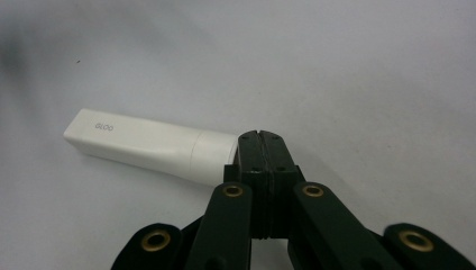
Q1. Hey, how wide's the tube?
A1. 2.3 centimetres

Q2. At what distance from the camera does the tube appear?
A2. 11.0 centimetres

